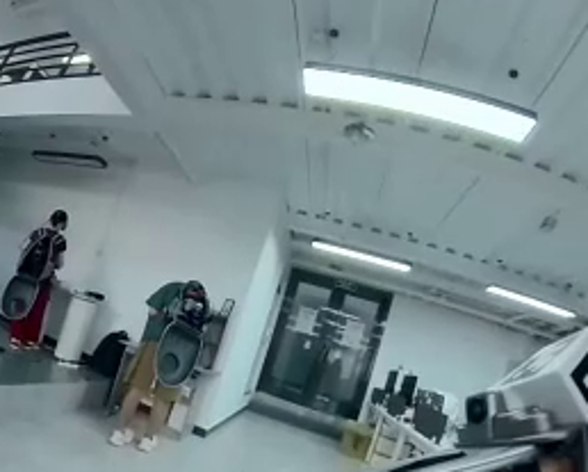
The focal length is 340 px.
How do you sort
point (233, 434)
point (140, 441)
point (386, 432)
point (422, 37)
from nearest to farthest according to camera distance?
1. point (422, 37)
2. point (140, 441)
3. point (233, 434)
4. point (386, 432)

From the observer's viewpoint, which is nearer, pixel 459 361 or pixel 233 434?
pixel 233 434

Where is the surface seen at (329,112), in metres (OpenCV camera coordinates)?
(0.273, -0.925, 2.622)

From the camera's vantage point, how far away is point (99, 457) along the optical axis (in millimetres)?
1773

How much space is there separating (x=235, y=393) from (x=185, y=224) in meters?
2.189

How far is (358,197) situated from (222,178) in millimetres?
1527

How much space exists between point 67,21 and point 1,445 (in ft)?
8.919

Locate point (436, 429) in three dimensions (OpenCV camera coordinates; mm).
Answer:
(1182, 1471, 2391)

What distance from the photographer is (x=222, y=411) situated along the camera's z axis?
136.08 inches

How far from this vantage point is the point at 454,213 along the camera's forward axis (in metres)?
3.423

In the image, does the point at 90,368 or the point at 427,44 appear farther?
the point at 90,368

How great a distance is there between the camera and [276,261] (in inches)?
177.03

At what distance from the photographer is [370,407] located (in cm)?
509.4

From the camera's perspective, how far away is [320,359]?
5.575 meters

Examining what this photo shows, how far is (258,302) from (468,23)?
3.327 metres

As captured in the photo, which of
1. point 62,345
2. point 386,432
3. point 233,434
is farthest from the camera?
point 386,432

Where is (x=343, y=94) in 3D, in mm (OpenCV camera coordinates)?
(266, -749, 1840)

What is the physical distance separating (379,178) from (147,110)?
2130 millimetres

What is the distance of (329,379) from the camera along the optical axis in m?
5.439

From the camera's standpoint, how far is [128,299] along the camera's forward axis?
3432mm

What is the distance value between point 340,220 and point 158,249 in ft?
7.301

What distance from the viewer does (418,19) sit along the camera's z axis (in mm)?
1724
